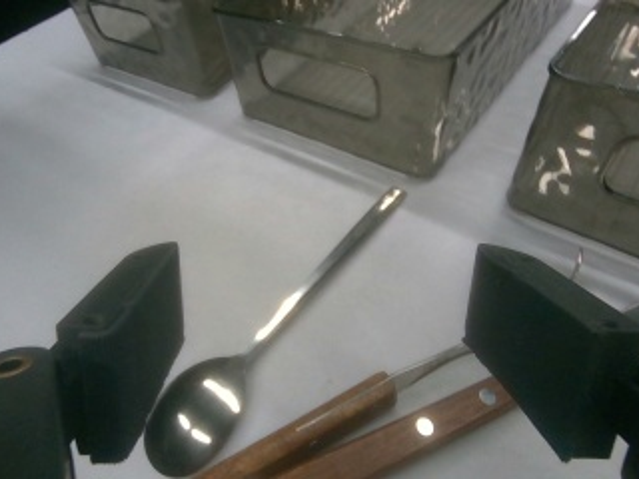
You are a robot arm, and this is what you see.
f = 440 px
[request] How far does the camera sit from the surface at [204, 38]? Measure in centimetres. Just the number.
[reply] 30.3
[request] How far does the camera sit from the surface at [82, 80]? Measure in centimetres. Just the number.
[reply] 37.3
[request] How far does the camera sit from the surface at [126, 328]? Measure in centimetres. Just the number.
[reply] 6.8
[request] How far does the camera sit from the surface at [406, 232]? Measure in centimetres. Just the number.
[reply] 23.4
